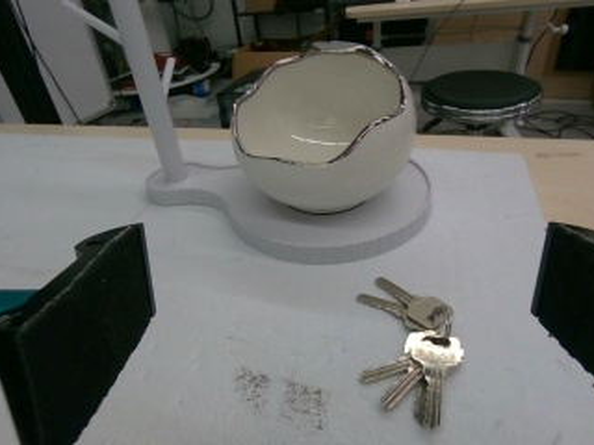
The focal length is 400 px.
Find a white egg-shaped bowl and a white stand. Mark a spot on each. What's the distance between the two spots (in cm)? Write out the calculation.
White egg-shaped bowl: pixel (323, 139), depth: about 34.3 cm
White stand: pixel (327, 230), depth: about 28.7 cm
Difference in the image plane: about 7.6 cm
Depth difference = 34.3 - 28.7 = 5.6 cm
Distance = sqrt(difference in the image plane^2 + depth difference^2) = sqrt(7.6^2 + 5.6^2) = 9.4 cm
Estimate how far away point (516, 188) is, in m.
0.34
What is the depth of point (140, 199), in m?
0.37
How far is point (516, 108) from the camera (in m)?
1.02
